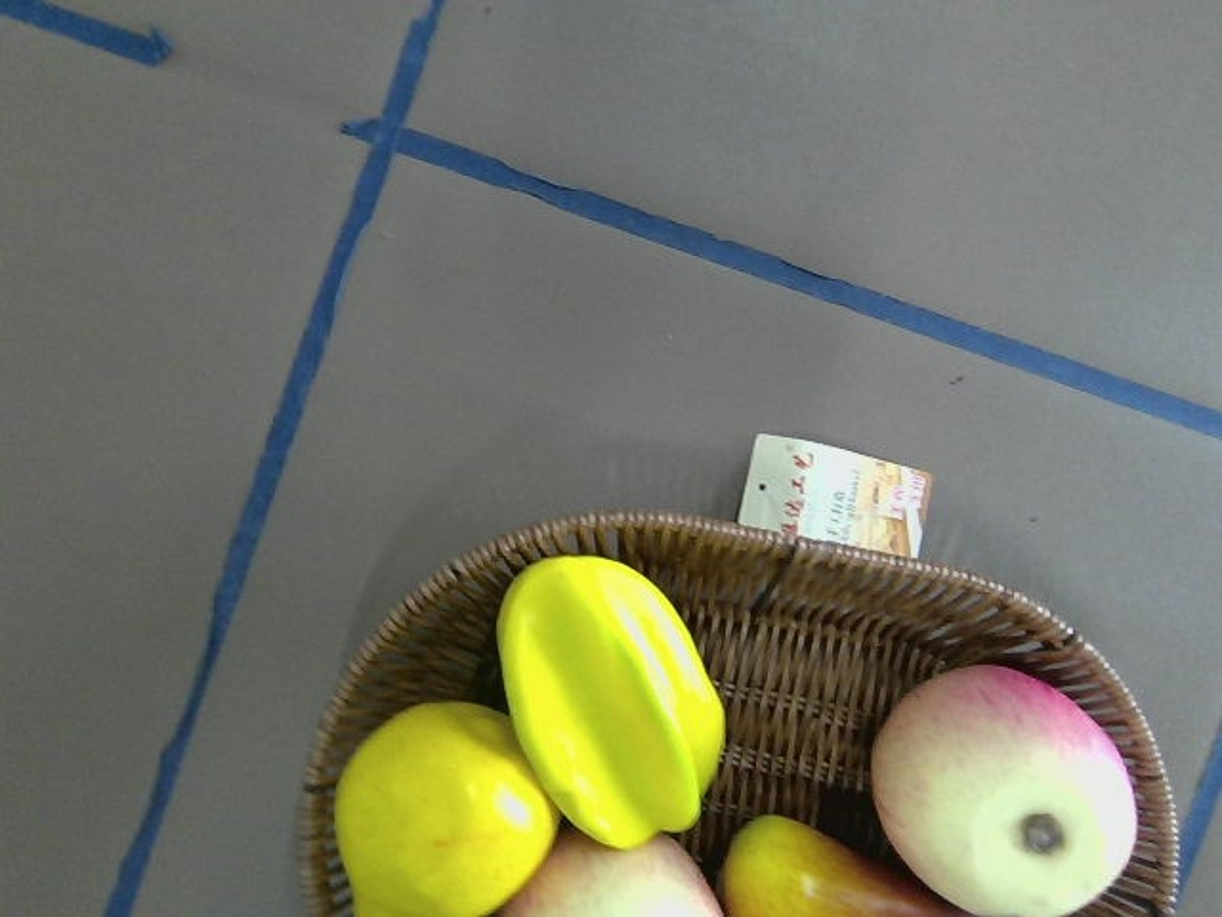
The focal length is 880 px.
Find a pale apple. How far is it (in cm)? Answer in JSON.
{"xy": [1003, 791], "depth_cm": 27.8}
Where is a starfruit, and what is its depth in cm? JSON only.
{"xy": [617, 715], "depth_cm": 28.1}
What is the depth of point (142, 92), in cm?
33.9
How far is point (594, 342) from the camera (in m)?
0.348
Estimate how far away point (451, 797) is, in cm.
27.0
